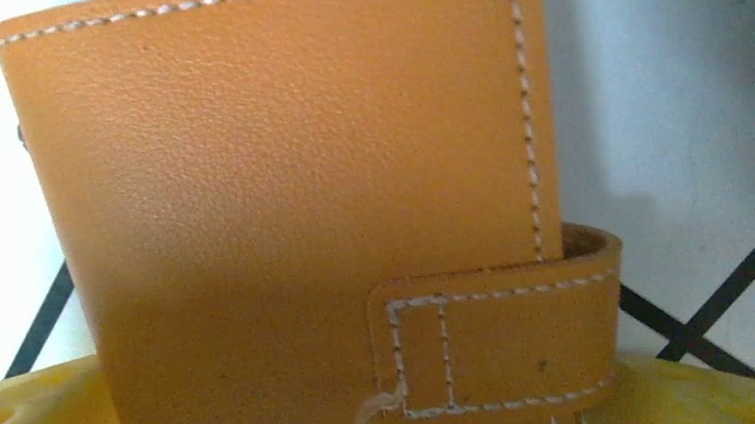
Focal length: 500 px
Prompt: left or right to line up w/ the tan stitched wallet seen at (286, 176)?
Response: left

